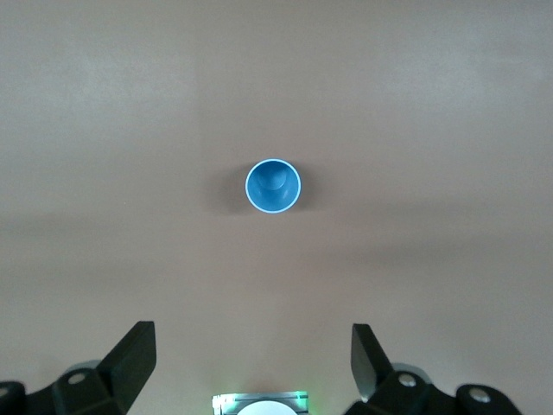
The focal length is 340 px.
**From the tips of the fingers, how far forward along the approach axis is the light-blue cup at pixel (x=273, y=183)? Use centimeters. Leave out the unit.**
42.7

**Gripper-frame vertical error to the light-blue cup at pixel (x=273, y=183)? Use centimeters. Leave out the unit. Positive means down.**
-5.4

